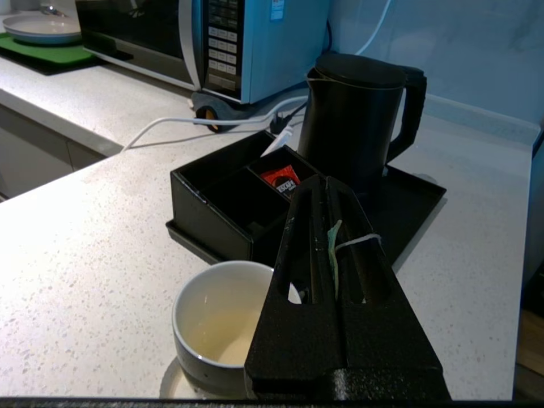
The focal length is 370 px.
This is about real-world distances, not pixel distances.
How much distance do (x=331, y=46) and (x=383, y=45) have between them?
0.129 meters

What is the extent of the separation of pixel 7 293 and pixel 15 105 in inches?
22.09

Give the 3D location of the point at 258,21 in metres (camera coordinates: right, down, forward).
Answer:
(-0.023, -0.330, 0.671)

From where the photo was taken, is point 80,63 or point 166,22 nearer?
point 166,22

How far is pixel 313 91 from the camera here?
1.503ft

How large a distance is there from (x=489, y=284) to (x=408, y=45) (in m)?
0.635

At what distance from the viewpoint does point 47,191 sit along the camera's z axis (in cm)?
50.8

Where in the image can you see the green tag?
(331, 250)

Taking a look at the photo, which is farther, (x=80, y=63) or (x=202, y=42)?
(x=80, y=63)

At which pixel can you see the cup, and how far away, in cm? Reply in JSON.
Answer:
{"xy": [211, 317], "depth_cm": 29.7}

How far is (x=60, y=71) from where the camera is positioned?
87.8 cm

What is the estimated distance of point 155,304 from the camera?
0.377 metres

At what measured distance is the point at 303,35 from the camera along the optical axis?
2.716ft

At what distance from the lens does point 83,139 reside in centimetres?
69.3

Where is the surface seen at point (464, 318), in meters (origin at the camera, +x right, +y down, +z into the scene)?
(0.213, 0.126, 0.393)

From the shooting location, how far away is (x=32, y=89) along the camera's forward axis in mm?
787

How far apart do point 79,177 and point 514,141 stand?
34.39 inches

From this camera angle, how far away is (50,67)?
89.1 cm

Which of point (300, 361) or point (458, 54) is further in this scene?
point (458, 54)
